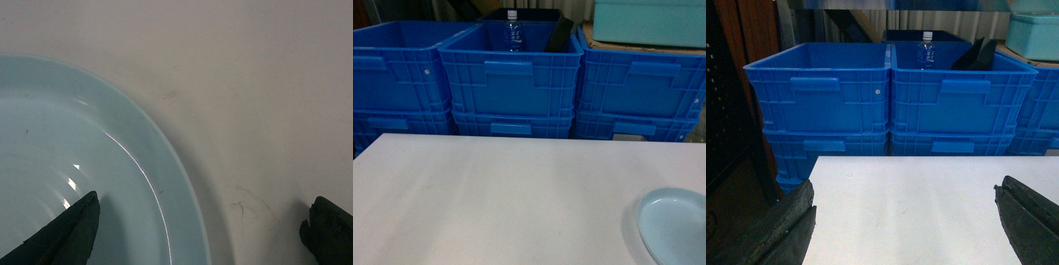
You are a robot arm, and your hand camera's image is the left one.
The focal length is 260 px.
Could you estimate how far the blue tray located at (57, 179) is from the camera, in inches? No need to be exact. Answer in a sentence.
The distance from the camera to the blue tray located at (57, 179) is 4 in.

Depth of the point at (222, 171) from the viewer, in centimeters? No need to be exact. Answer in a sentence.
The estimated depth of the point at (222, 171) from the camera is 11 cm.

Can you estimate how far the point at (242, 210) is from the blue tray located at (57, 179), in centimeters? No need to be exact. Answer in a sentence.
A straight line from the blue tray located at (57, 179) to the point at (242, 210) would be 8 cm long.

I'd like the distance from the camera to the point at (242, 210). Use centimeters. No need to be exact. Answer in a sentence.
The z-distance from the camera to the point at (242, 210) is 10 cm.

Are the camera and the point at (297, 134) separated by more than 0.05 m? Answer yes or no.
yes

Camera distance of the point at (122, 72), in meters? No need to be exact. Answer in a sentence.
The distance from the camera to the point at (122, 72) is 0.12 m.

